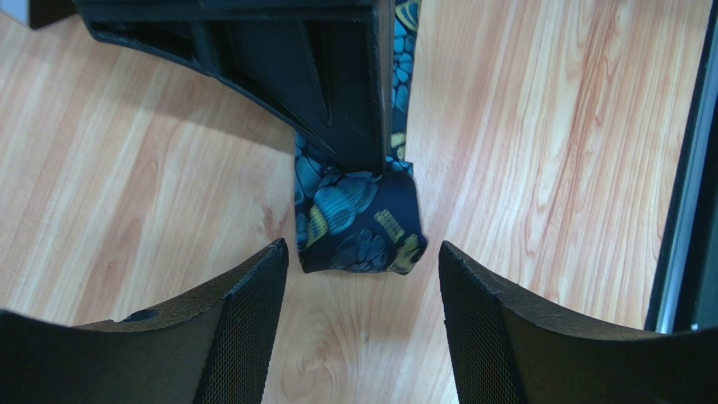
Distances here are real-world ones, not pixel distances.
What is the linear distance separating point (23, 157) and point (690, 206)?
13.52 inches

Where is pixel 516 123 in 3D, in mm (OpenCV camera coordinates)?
(82, -44, 196)

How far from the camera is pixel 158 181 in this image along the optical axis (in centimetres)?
16.9

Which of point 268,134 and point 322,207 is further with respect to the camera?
point 268,134

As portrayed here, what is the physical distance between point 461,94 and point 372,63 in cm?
9.1

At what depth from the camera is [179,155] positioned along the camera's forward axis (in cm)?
17.1

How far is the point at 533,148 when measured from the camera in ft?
0.642

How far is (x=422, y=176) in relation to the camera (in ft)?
0.611

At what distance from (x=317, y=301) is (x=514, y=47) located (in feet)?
0.561

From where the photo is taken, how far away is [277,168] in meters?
0.177

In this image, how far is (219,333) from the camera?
81mm

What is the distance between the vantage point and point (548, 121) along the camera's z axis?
0.198 m

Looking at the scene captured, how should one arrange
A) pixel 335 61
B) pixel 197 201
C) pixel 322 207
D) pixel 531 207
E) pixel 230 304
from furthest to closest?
pixel 531 207, pixel 197 201, pixel 322 207, pixel 335 61, pixel 230 304

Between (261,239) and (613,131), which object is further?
(613,131)

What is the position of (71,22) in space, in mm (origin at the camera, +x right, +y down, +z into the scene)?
(-138, -86, 170)

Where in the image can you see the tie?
(358, 223)

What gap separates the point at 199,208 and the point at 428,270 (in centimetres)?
11.4

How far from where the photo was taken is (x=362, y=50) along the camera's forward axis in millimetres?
121
